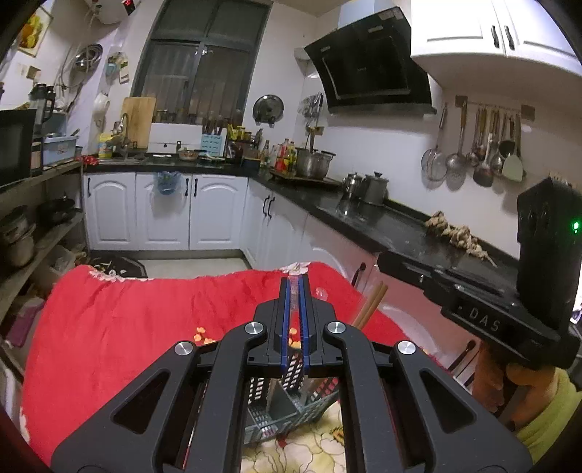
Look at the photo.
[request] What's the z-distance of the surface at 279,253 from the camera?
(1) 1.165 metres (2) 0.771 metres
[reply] 1
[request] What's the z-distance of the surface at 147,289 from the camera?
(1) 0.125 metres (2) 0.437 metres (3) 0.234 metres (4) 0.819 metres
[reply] 2
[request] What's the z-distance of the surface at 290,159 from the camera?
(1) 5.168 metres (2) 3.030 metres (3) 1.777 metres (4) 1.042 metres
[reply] 3
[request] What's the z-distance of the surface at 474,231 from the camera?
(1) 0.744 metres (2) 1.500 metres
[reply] 1
